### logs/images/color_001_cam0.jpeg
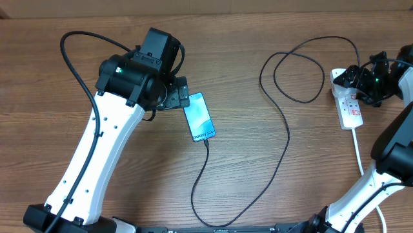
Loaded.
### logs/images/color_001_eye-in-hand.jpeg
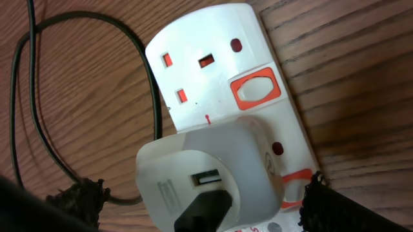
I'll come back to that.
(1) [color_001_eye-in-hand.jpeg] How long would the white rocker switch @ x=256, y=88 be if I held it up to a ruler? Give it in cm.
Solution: 1.6 centimetres
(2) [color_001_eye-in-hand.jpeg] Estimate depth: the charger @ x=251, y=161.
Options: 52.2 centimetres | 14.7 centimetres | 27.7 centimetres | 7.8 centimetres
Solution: 7.8 centimetres
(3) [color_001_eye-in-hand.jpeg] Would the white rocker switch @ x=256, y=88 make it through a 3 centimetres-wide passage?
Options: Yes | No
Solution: Yes
